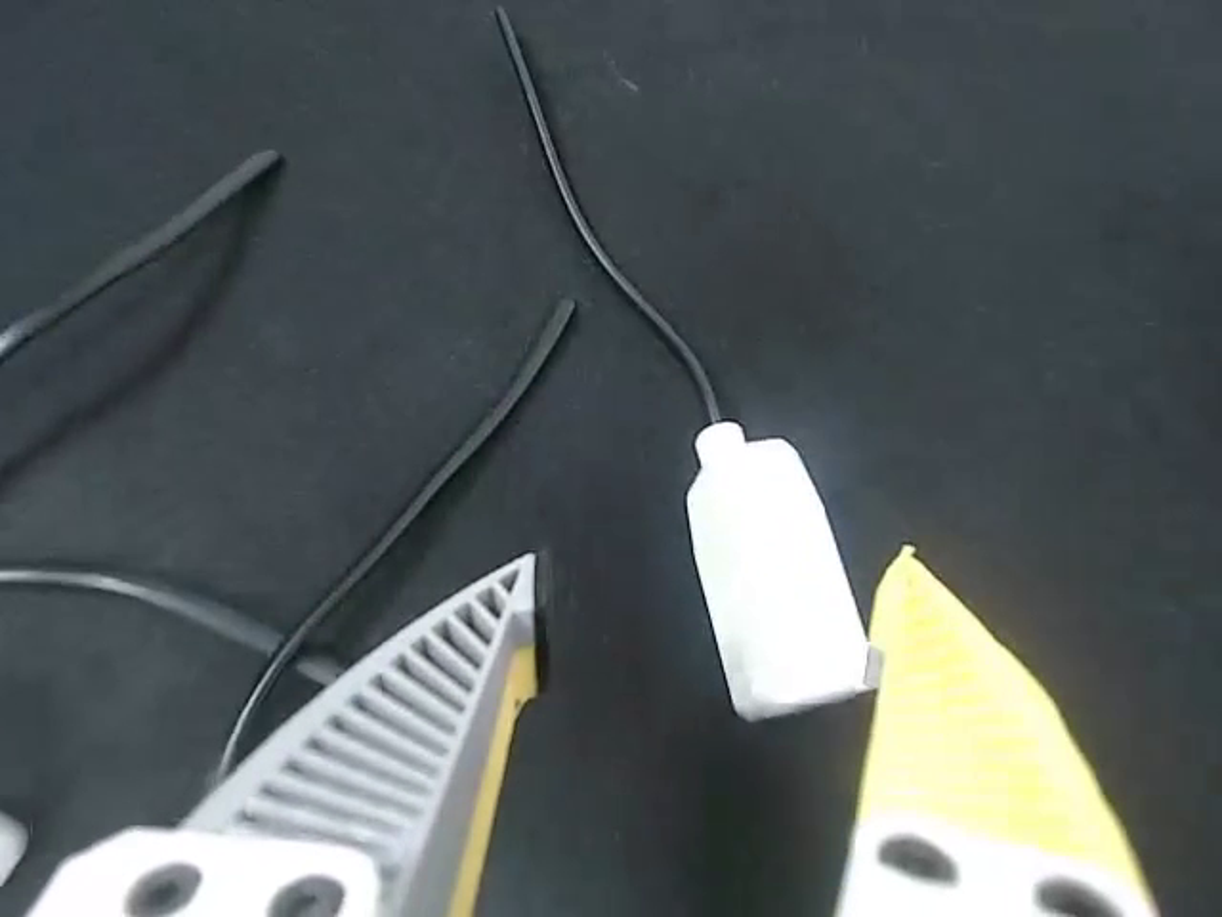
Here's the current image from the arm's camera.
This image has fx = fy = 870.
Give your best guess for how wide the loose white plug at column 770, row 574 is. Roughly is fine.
Approx. 3 centimetres

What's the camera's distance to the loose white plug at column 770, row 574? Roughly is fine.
Approx. 16 centimetres

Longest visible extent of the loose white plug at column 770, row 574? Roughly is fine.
Approx. 6 centimetres

